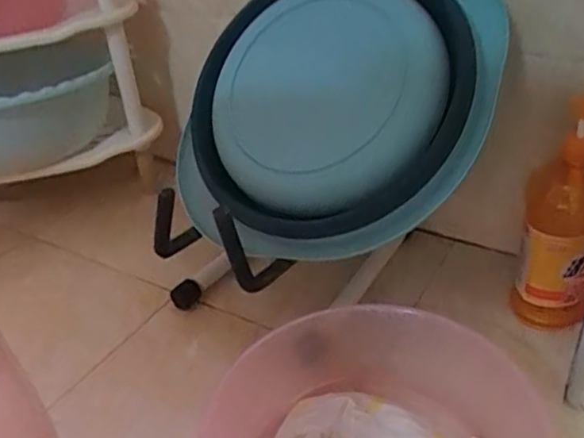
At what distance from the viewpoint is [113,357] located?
694 mm

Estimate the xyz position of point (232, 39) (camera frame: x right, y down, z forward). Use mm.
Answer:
(-70, -214, 722)

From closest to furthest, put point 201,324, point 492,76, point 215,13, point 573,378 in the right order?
point 492,76 < point 573,378 < point 201,324 < point 215,13

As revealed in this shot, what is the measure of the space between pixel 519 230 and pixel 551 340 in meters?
0.158

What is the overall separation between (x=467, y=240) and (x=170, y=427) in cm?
48.4

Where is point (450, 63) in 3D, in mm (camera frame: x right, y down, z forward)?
(155, -151, 579)

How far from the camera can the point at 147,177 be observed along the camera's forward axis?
1014mm

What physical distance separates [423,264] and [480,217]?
10.5 centimetres

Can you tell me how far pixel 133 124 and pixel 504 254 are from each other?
1.990ft

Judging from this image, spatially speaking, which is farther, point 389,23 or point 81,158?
point 81,158

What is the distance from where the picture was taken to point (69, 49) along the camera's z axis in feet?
3.186

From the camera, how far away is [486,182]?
30.75 inches

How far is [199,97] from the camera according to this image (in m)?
0.726

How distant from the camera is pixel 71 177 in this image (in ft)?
3.385

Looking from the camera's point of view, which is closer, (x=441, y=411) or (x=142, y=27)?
(x=441, y=411)

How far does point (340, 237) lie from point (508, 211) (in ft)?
0.944

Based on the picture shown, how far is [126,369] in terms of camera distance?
69.1 centimetres

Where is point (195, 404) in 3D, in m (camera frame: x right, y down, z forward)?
(-0.106, 0.206, 0.676)

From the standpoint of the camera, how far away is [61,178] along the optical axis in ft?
3.375

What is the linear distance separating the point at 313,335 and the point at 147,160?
0.478 meters

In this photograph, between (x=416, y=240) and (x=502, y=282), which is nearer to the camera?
(x=502, y=282)

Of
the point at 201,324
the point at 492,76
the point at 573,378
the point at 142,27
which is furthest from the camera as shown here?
the point at 142,27

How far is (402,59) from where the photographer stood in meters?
0.629
